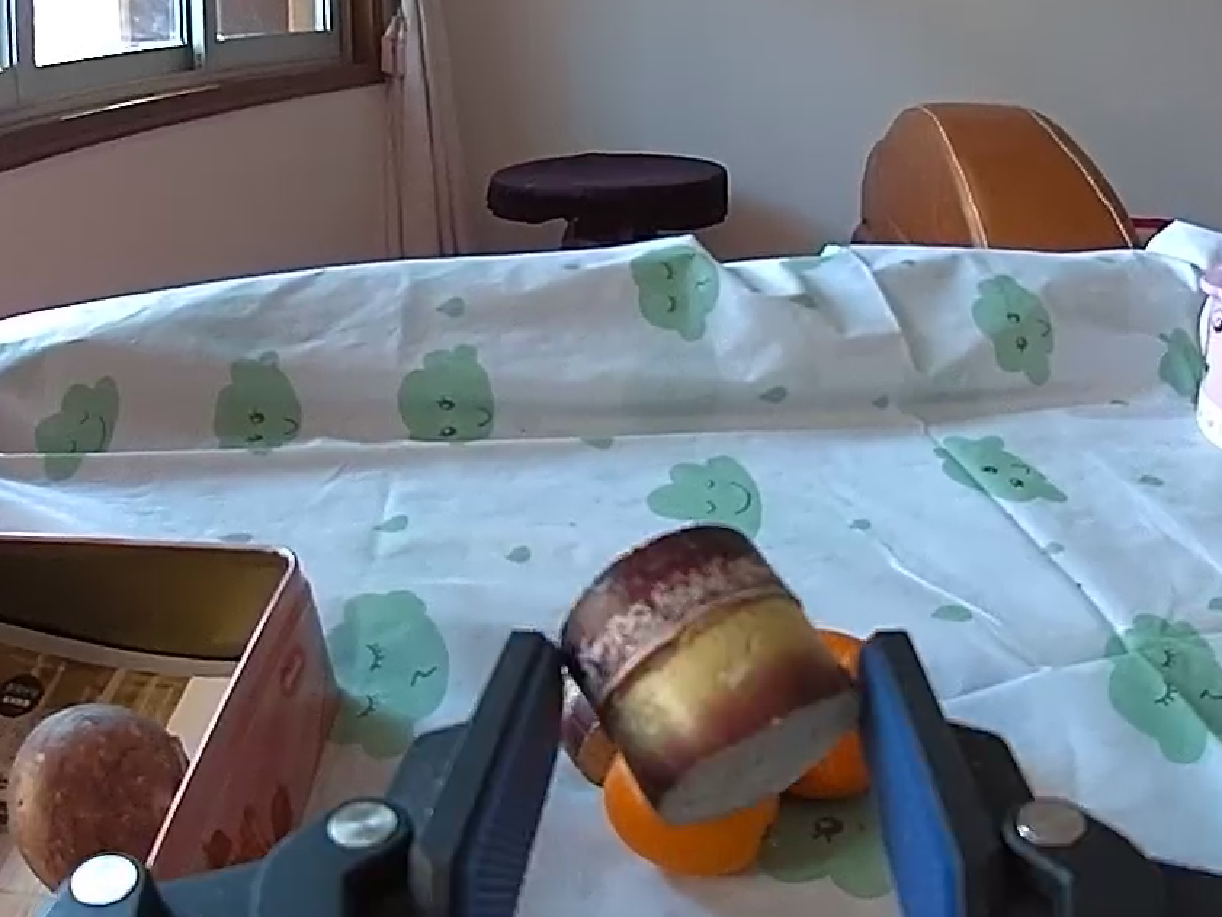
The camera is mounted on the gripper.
<question>Rotate this picture by 180°. Which side is the round brownish fruit at 98,789 on relative to the short brown cut chunk at 711,676, left or right?</question>
<answer>right</answer>
<question>Explaining to a person looking back at the camera: is the short brown cut chunk at 711,676 on their left or right relative to the round brownish fruit at 98,789?</question>
<answer>left</answer>
<question>After spinning the image a full circle, would the open tin box at 253,714 lie left or right of centre?</question>
<answer>left</answer>
